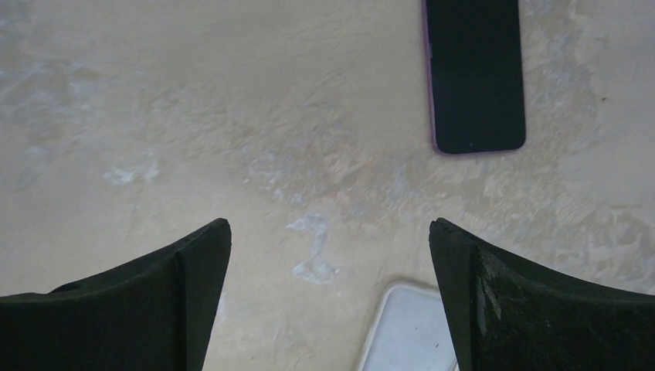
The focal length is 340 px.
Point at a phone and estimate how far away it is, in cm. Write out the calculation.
Pixel: (471, 27)
Opposite edges: (428, 77), (521, 72)
Size in pixels = √((521 - 428)² + (77 - 72)²) = 93 px
True size ≈ 7.0 cm
Depth = focal length × true size / size in pixels = 340 × 7.0 / 93 = 25.6 cm
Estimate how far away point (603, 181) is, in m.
0.264
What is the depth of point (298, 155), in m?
0.265
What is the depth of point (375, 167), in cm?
26.5
